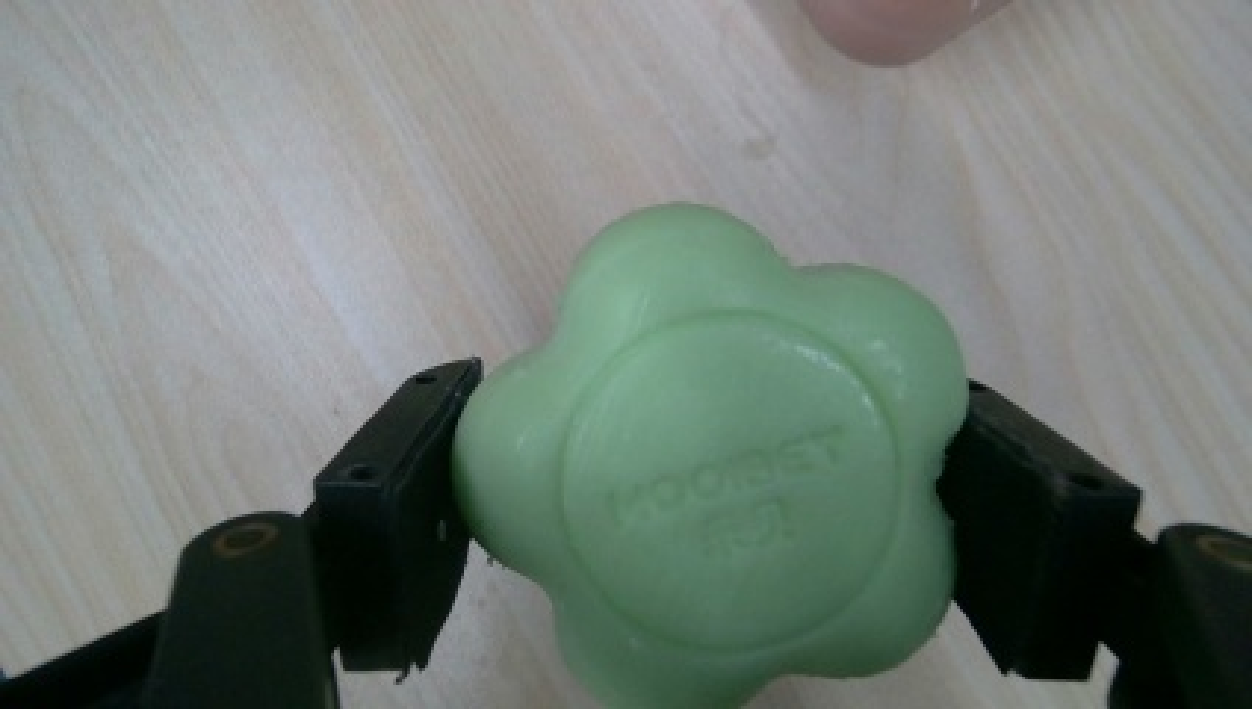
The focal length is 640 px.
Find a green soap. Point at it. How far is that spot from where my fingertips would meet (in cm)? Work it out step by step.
Where the fingertips would meet: at (675, 391), depth ≈ 11.2 cm
Green soap: at (698, 450), depth ≈ 6.2 cm
Forward = object depth - fingertip depth = 6.2 - 11.2 = -5.0 cm
Right of the fingertips ≈ -0.2 cm
Down from the fingertips ≈ 0.3 cm
Distance = sqrt(forward^2 + right^2 + down^2) = sqrt((-5.0)^2 + (-0.2)^2 + 0.3^2) = 5.0 cm
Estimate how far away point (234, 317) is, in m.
0.153
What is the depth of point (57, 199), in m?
0.152
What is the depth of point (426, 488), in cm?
7.2
